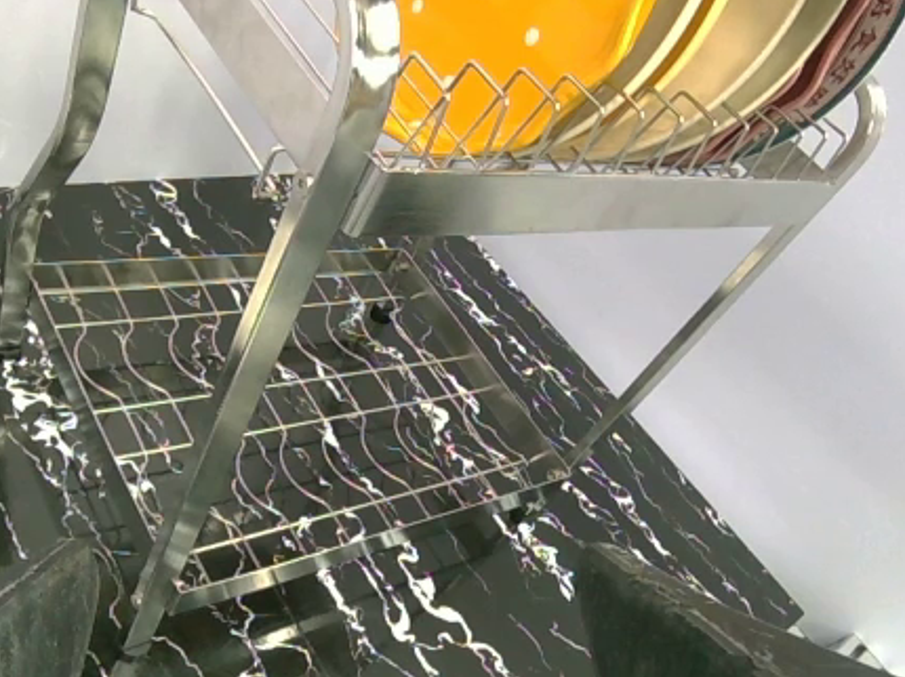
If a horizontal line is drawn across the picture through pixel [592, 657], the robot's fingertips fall above it.
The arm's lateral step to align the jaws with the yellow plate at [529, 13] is 3.1 inches to the right.
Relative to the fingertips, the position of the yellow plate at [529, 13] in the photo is higher.
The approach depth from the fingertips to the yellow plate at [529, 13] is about 12.1 inches.
